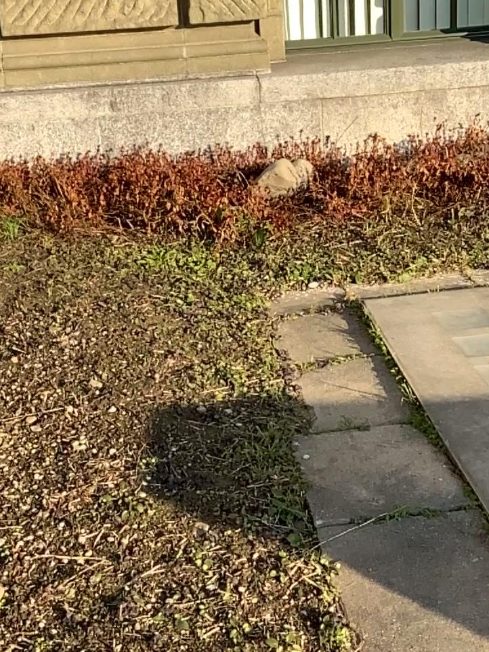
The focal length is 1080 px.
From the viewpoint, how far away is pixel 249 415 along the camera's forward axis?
10.5ft

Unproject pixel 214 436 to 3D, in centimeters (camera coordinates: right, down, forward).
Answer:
(-9, 31, 307)

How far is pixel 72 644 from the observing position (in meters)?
2.20

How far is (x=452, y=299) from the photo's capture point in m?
3.95

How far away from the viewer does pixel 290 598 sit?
91.8 inches

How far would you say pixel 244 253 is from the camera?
15.1ft

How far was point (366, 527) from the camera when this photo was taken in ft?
8.47

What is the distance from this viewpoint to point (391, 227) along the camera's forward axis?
15.8ft

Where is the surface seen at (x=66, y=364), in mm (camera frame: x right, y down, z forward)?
(-582, 126, 3554)

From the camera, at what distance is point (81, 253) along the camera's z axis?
4672 mm

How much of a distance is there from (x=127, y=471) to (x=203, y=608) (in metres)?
0.66

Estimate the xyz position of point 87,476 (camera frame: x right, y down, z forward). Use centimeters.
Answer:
(-41, 39, 286)

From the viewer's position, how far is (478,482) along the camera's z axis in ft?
8.90
